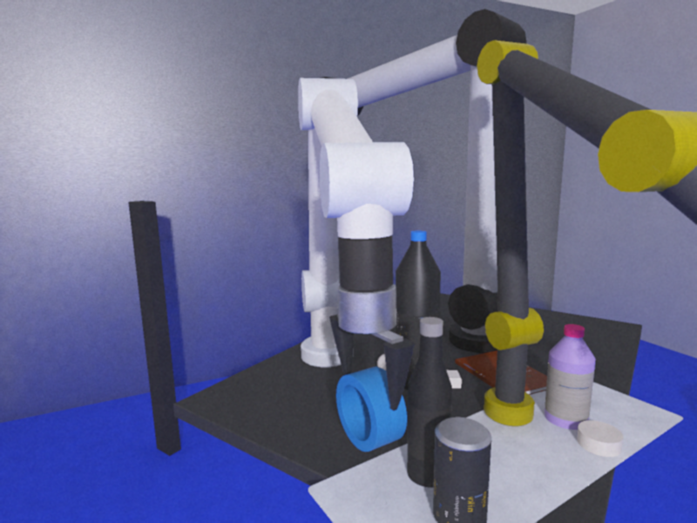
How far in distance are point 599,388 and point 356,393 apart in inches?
21.12

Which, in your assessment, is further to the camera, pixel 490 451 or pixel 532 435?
pixel 532 435

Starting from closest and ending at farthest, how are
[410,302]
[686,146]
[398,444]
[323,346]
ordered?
[686,146] < [398,444] < [410,302] < [323,346]

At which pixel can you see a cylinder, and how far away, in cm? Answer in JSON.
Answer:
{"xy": [599, 438], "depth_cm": 68.1}

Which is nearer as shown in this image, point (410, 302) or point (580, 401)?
point (580, 401)

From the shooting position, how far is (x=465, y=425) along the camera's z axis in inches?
21.53

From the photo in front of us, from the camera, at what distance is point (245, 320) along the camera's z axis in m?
2.89

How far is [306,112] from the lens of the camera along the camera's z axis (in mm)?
810

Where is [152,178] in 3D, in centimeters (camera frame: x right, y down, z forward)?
(-110.3, -46.7, 251.2)

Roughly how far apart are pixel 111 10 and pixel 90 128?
60.6 cm

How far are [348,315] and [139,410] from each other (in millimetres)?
2400

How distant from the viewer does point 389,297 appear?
1.867 ft

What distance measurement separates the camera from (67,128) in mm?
2302

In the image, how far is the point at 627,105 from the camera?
0.40m

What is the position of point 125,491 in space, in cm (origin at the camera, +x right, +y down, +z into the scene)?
(-93.9, 96.5, 188.0)

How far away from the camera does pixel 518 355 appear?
0.74m

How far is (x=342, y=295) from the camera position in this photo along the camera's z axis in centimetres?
57.2

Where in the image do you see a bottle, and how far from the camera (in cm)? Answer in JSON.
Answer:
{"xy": [427, 403], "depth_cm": 59.1}

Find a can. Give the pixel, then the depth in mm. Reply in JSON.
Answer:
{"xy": [461, 472], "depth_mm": 513}

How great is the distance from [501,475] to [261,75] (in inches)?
101.52
